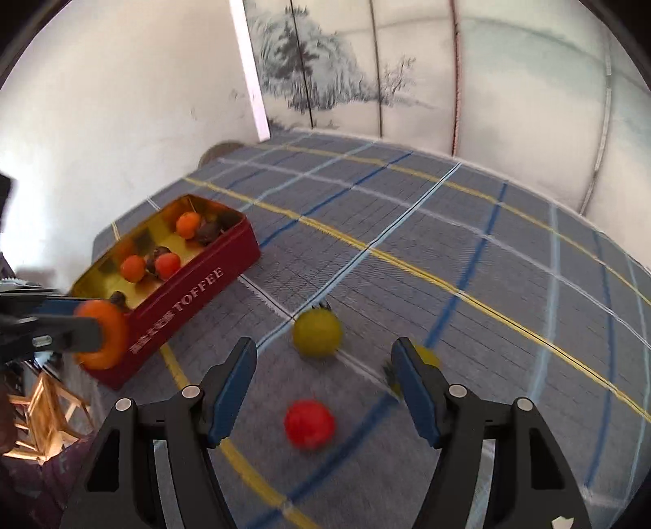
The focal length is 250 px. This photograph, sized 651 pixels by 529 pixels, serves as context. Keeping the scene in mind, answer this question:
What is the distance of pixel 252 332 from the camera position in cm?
20.4

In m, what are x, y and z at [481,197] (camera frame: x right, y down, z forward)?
(0.244, -0.123, 0.318)

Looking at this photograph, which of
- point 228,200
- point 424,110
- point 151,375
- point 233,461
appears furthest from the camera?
point 424,110

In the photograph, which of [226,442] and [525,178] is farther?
[525,178]

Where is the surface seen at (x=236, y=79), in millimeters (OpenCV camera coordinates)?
(-630, -1420, 1309)

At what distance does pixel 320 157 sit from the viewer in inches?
18.72

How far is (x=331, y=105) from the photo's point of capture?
1145 mm

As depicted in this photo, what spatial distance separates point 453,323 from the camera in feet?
0.61

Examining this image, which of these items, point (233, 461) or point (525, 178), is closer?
point (233, 461)

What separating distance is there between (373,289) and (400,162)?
12.48 inches

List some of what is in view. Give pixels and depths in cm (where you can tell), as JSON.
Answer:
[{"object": "red fruit", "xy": [310, 423], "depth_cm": 12.7}, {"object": "tin", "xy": [191, 301], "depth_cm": 21.4}, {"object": "green fruit", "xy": [318, 332], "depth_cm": 16.3}, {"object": "wooden chair", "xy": [44, 407]}, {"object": "grey plaid cloth", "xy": [488, 260], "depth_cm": 22.9}]

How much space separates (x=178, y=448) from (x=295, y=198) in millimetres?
351

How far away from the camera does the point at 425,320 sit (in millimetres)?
192

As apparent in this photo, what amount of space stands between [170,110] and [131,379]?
1.73 m

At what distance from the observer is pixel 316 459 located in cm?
12.9

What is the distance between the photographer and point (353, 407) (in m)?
0.15

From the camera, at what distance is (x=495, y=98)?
0.47 metres

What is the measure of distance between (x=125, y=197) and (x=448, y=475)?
1891 millimetres
